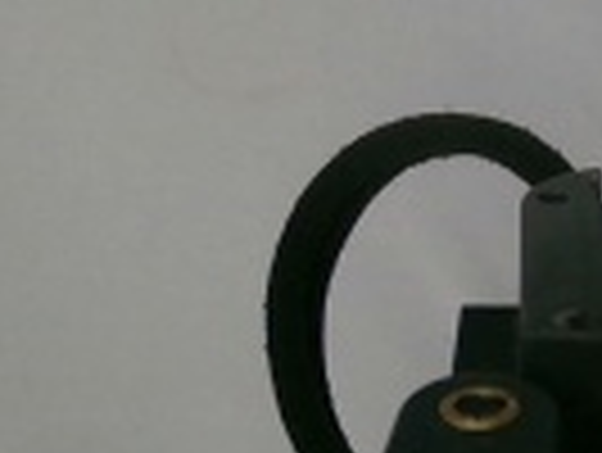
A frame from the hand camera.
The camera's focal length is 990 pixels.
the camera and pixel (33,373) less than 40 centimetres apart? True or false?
true
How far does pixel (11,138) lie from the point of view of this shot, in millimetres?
228 millimetres
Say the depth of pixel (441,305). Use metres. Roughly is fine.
0.18 metres
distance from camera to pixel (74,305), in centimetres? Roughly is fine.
21 centimetres
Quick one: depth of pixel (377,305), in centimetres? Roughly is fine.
18 centimetres
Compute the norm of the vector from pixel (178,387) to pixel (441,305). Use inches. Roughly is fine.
2 inches
